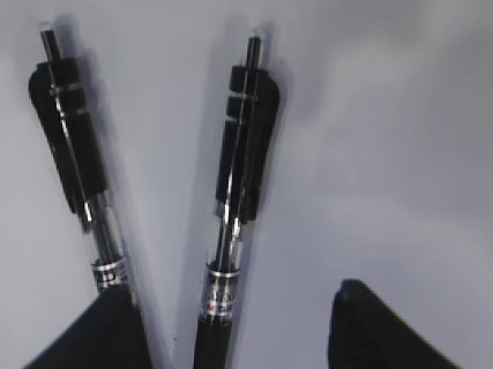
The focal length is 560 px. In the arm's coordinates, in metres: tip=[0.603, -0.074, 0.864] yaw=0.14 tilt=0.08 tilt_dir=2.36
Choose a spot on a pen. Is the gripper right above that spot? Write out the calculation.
Pen: pixel (253, 100)
Going straight down, the gripper lands at: (234, 190)
Gap right in the image ≈ 0.006 m
Gap up in the image ≈ 0.028 m
Image right, in the arm's axes = (cos(yaw), sin(yaw)) = (cos(0.14), sin(0.14)) = (0.990, 0.140)
Image up, in the arm's axes = (-sin(yaw), cos(yaw)) = (-0.140, 0.990)
Move = gap right × image right + gap up × image up = 0.006 × (0.990, 0.140) + 0.028 × (-0.140, 0.990) = (0.002, 0.029) m
Target = tip + move = (0.603, -0.074) + (0.002, 0.029) = (0.605, -0.045) m
Length of the move = √(0.002² + 0.029²) = 0.029 m
Lined up (within 0.02 m)? 0.029 ≥ 0.02, so no
